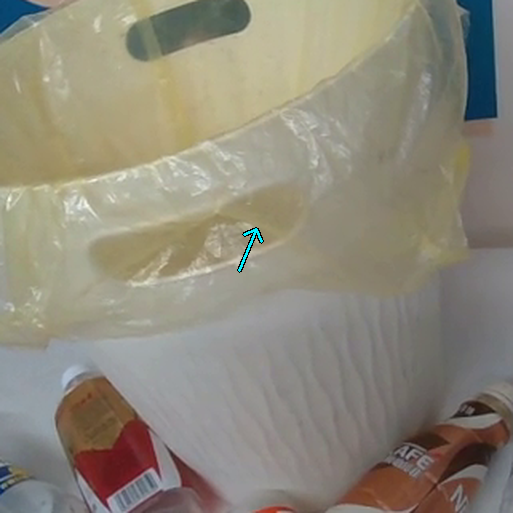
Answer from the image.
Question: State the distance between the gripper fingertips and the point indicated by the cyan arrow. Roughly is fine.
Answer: About 0.16 metres.

